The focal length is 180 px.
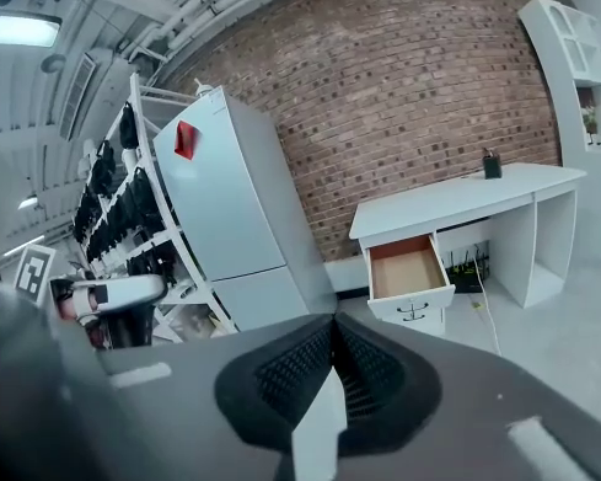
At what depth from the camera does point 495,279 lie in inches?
34.72

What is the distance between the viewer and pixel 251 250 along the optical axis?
88.6cm

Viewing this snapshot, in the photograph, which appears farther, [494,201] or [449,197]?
[449,197]

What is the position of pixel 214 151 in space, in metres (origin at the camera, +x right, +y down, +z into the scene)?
(-0.389, -0.377, 0.753)

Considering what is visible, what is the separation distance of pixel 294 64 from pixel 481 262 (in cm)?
200.6

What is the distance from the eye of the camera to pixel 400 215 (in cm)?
74.3

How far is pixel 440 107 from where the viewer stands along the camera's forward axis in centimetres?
80.9

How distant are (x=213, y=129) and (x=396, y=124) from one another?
105.8 centimetres

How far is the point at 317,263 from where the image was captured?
1.310 metres

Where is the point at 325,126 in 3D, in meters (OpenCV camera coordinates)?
(0.144, -0.766, 1.110)

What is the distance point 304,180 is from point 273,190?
1.413 feet

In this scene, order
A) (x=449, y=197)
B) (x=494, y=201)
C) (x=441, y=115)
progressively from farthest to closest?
(x=441, y=115)
(x=449, y=197)
(x=494, y=201)

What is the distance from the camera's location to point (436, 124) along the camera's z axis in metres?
0.863

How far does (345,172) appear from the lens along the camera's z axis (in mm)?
1189

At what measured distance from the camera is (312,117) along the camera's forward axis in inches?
43.79

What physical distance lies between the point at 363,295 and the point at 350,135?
4.013ft

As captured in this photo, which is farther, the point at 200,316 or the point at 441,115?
the point at 200,316

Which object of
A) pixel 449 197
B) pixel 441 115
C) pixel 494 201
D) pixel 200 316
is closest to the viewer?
pixel 494 201

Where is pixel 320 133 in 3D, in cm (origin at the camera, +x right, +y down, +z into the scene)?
(11.5, -72.3, 114.0)

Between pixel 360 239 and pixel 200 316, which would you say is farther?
pixel 200 316

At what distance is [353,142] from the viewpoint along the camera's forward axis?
109.4 centimetres

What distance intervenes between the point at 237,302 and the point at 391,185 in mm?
1214

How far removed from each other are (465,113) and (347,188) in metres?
0.987
